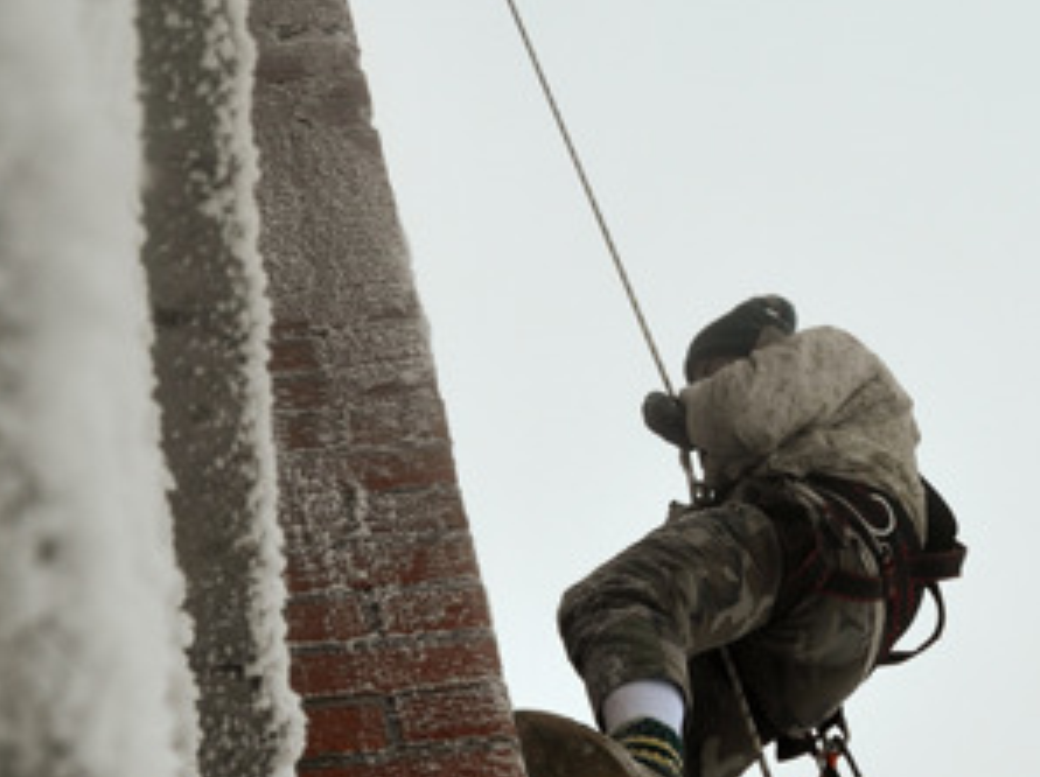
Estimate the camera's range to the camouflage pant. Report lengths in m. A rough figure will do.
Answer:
2.5 meters
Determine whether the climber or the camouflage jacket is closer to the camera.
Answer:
The climber
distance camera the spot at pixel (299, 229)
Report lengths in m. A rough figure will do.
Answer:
2.1 meters
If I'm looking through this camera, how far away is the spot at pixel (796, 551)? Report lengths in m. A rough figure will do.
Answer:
2.7 meters
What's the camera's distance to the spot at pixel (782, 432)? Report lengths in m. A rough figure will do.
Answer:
3.0 meters
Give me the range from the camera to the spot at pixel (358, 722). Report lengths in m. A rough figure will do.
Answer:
1.8 meters
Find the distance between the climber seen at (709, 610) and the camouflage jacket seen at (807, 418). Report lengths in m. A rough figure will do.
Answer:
0.5 meters
